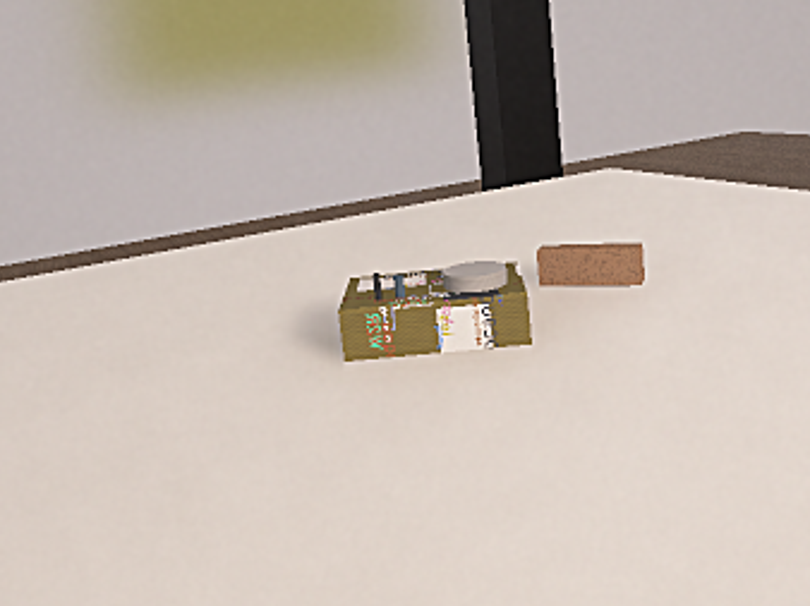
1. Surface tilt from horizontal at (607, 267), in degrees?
90°.
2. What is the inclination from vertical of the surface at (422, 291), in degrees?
89°.
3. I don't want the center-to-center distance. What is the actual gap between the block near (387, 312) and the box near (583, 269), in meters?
0.053 m.
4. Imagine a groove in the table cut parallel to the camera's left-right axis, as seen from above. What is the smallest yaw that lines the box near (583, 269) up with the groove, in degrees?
21°.
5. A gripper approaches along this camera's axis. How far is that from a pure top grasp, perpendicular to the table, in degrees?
75°.
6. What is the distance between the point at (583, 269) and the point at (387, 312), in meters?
0.180 m.
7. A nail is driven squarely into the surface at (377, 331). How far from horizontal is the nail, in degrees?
0°.
